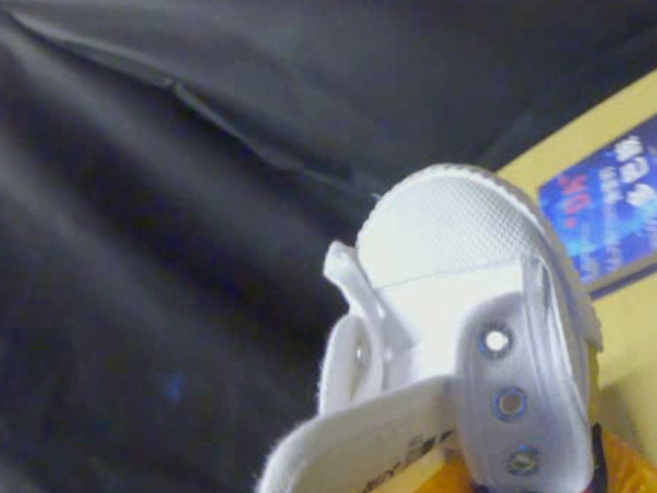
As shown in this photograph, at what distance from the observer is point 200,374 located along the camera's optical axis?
682mm

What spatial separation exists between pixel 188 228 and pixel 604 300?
64.6 cm

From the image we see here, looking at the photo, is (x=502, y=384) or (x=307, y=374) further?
(x=307, y=374)

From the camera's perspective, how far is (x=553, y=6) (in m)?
0.517

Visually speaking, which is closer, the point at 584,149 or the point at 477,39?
the point at 584,149

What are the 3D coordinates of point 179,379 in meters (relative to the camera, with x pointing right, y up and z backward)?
(-0.242, -0.211, -0.666)

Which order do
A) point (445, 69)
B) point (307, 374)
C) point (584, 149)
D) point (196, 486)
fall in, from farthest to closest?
point (307, 374), point (445, 69), point (196, 486), point (584, 149)

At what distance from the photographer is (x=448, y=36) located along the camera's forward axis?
24.41 inches

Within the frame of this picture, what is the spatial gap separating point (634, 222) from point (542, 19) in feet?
1.303

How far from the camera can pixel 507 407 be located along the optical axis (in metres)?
0.107

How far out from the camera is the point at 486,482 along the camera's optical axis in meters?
0.105

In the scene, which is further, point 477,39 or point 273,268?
point 273,268

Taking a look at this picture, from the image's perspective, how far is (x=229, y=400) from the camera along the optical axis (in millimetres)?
682

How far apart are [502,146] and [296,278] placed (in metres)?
0.436

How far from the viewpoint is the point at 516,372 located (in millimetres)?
107

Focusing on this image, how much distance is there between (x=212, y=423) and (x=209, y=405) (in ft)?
0.095

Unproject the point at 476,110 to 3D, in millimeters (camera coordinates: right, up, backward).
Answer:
(224, 256, -714)

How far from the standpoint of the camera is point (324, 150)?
874mm

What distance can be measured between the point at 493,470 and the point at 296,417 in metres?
0.654

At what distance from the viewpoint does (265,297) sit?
0.786 meters

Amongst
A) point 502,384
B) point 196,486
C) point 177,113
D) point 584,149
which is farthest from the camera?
point 177,113

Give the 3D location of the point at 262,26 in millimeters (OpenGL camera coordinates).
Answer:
(-146, 394, -699)

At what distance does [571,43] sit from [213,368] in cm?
75.2
